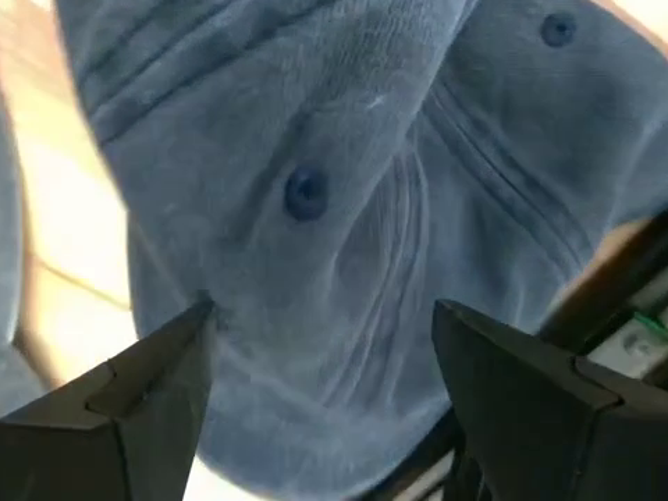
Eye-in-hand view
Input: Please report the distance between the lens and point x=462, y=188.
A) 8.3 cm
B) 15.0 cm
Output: B) 15.0 cm
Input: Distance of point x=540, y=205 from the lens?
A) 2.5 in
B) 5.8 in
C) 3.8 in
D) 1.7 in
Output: B) 5.8 in
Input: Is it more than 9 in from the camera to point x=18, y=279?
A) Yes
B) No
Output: B) No
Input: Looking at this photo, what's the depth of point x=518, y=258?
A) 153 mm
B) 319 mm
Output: A) 153 mm
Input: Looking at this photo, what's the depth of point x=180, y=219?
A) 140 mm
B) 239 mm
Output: A) 140 mm
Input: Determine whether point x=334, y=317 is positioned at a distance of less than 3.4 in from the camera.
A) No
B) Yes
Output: A) No
